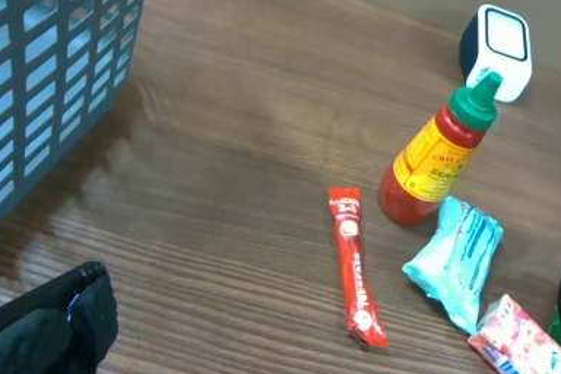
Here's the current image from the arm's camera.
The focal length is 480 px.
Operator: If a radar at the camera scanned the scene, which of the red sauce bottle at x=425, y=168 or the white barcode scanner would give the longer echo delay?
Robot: the white barcode scanner
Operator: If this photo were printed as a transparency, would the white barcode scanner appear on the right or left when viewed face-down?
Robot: left
